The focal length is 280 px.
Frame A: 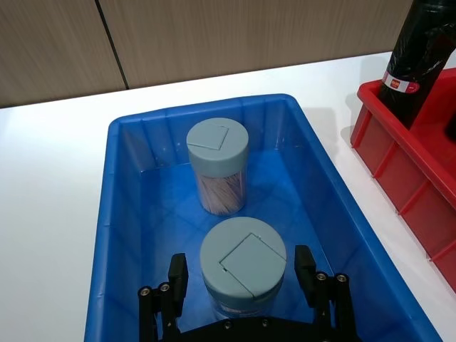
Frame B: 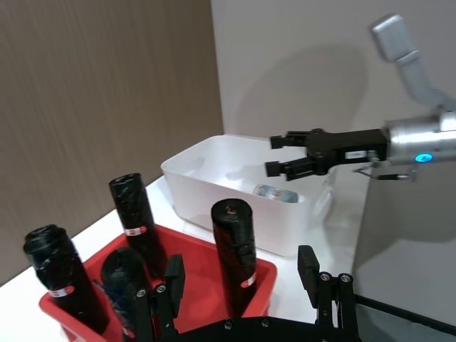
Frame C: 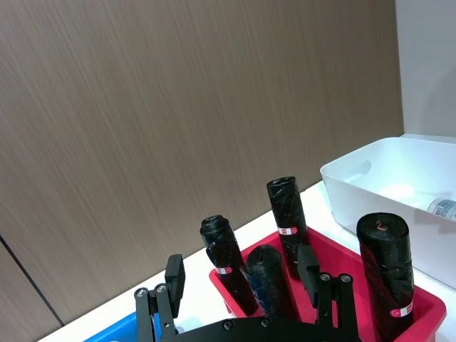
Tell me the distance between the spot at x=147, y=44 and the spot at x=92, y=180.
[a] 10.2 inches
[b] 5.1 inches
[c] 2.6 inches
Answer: [a]
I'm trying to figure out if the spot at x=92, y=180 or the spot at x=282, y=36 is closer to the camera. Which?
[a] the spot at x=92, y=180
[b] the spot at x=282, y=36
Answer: [a]
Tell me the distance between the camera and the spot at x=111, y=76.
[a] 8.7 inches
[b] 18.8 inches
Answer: [b]
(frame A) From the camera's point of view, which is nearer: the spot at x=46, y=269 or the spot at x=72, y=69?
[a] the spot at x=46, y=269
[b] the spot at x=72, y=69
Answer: [a]
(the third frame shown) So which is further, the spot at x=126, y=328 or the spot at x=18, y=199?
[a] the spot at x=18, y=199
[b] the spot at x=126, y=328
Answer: [a]
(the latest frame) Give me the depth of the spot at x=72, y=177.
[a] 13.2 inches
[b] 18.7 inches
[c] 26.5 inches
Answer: [b]
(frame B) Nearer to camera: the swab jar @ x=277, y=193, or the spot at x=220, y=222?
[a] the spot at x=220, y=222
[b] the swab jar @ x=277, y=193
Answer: [a]
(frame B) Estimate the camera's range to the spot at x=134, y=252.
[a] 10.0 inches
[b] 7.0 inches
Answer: [a]
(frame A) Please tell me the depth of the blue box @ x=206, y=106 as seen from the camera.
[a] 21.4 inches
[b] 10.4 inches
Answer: [b]
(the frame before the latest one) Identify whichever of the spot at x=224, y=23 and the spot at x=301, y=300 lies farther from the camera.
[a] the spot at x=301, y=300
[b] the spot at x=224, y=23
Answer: [b]
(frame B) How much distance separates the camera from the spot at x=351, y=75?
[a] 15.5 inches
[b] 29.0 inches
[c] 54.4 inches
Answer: [b]
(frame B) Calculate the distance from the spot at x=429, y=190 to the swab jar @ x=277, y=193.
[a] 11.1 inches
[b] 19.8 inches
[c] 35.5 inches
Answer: [b]
